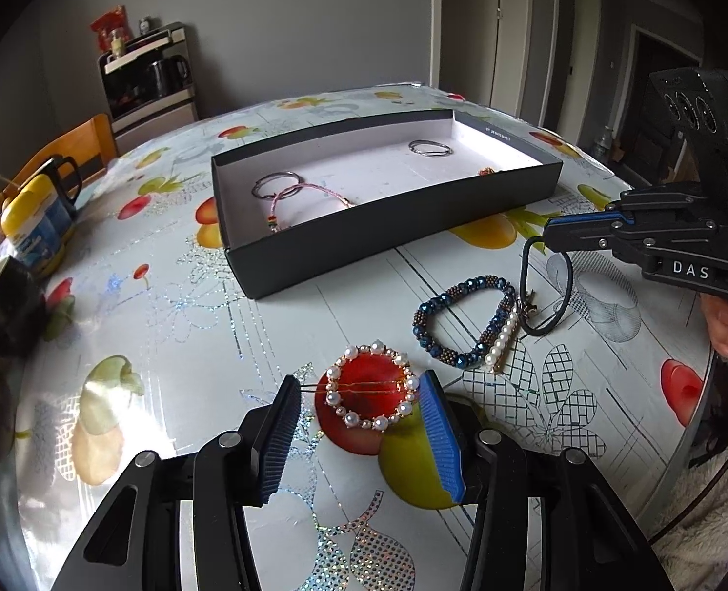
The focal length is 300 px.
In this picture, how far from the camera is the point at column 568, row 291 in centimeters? about 15.1 centimeters
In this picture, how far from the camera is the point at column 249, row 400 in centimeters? about 13.0 centimeters
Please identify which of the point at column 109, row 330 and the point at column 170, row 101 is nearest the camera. the point at column 109, row 330
